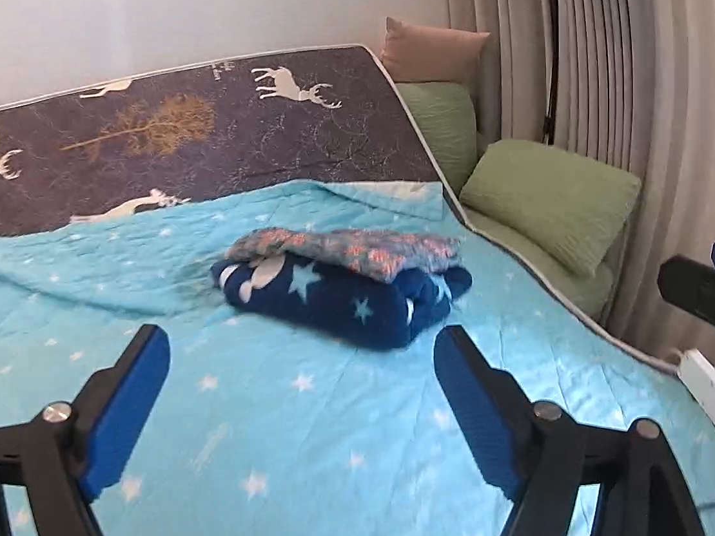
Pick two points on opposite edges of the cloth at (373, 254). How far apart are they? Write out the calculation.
Physical size ≈ 31.6 cm
Edges: (234, 242), (455, 262)
Size in the image = √((455 - 234)² + (262 - 242)²) = 222 px
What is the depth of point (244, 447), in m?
0.305
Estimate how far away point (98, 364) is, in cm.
41.0
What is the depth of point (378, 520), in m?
0.227
